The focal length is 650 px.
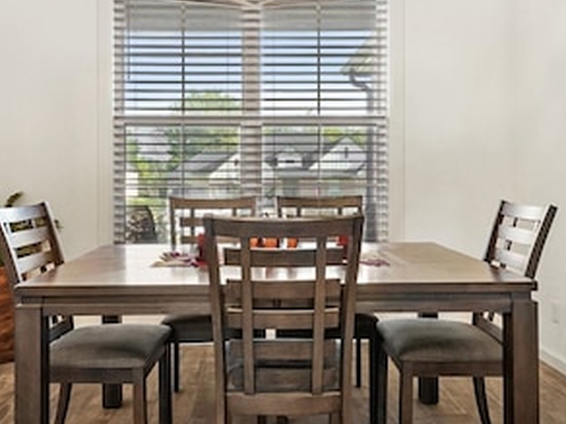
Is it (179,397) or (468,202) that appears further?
(468,202)

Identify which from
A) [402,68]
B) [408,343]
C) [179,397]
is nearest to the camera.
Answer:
[408,343]

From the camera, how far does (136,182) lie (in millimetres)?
4310

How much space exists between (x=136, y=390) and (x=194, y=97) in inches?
96.5

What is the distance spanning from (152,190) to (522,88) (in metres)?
2.51

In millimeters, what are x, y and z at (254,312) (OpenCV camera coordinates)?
(-85, 297, 1943)

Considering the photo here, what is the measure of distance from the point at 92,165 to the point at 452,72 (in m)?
2.47

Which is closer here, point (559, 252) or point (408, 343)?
point (408, 343)

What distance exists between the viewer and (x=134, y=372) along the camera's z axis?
2.27 m

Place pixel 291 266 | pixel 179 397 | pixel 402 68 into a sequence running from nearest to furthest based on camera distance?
pixel 291 266 → pixel 179 397 → pixel 402 68

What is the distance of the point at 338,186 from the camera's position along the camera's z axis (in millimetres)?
4380

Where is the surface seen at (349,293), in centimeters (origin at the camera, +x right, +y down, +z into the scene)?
(20, 24, 194)

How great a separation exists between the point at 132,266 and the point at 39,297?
476mm

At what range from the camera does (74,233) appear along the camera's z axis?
13.9 feet

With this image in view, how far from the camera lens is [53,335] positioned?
2.58 meters

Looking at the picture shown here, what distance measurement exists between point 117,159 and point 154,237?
0.57m

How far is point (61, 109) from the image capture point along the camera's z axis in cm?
420

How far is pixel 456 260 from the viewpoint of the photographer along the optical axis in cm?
262

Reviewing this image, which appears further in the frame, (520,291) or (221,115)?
(221,115)

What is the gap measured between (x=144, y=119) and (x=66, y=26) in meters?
0.79

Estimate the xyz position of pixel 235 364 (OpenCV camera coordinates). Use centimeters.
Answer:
(-16, 52, 225)

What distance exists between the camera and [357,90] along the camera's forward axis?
4.33 m

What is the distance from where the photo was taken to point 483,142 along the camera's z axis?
434 centimetres
